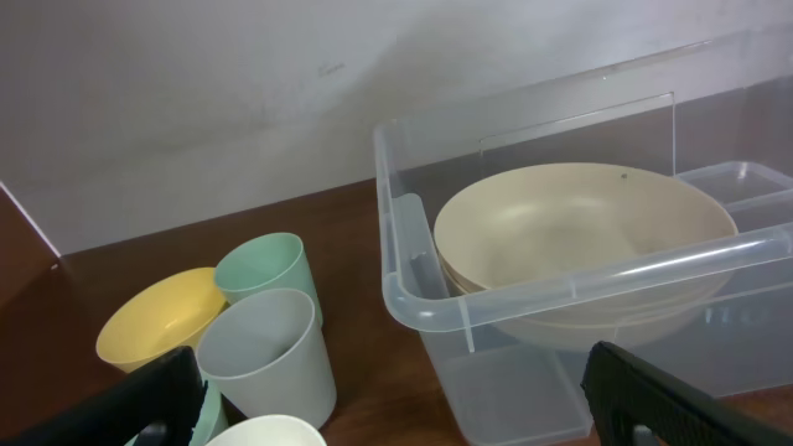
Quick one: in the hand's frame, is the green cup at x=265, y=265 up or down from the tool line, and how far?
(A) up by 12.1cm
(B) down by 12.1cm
B

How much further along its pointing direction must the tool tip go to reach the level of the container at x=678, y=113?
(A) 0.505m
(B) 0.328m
B

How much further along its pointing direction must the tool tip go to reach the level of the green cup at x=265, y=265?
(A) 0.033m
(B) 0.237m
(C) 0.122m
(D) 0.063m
B

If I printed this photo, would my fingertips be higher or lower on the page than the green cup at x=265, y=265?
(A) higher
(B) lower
B

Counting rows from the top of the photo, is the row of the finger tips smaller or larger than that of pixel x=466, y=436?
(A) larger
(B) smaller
B

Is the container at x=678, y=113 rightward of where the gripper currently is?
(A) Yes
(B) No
A

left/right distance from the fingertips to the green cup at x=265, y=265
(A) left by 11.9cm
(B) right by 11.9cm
A

